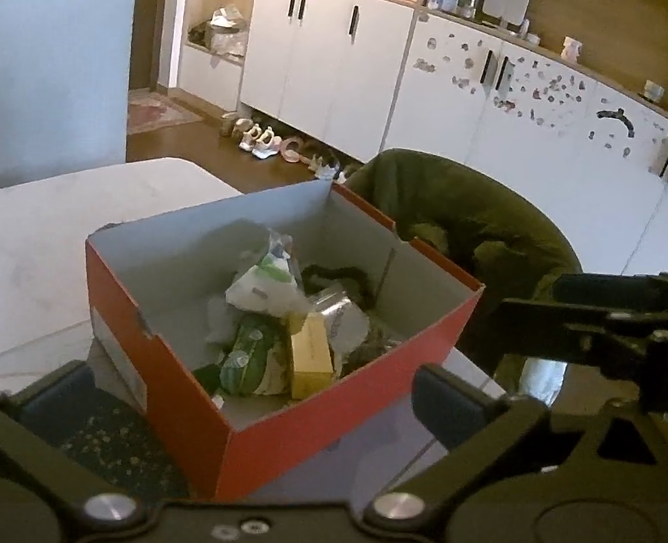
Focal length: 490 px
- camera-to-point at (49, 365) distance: 36.3 cm.
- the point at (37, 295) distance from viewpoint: 42.1 cm.
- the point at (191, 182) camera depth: 67.0 cm.
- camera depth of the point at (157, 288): 42.7 cm.
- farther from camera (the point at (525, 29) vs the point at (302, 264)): The point at (525, 29).
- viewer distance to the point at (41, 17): 96.2 cm.
